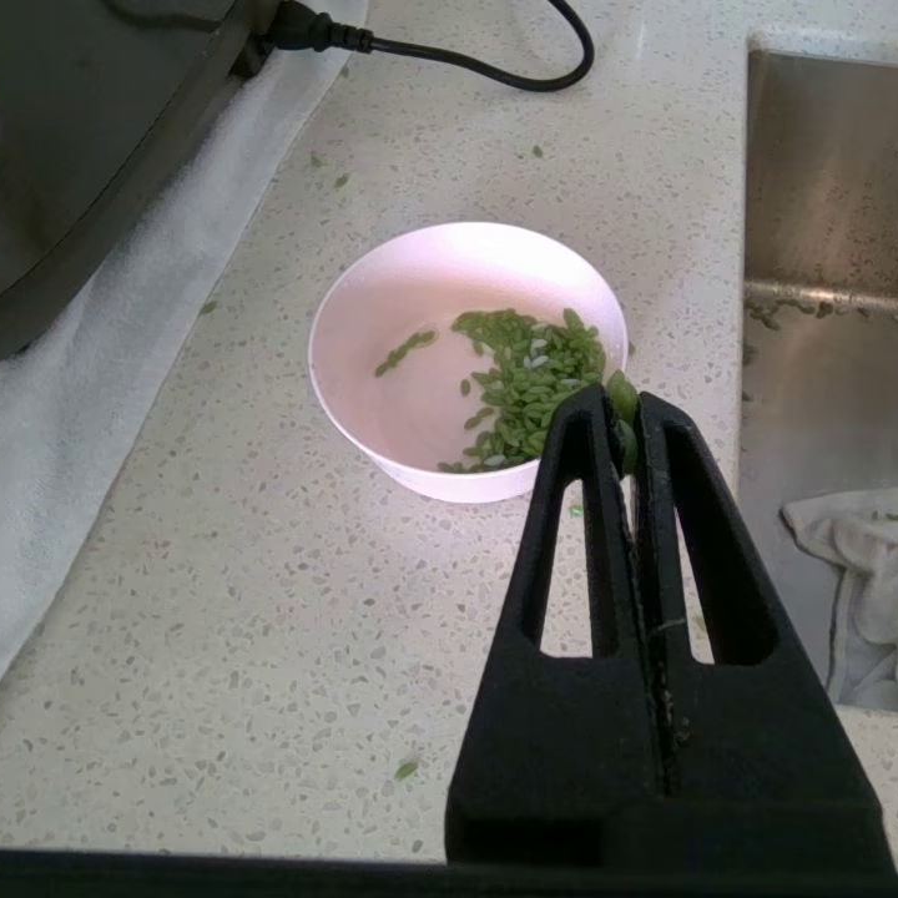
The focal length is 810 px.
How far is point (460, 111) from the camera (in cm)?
43.2
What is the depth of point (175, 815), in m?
0.255
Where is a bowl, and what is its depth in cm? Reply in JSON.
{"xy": [463, 266], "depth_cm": 33.5}
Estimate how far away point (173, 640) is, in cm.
28.3
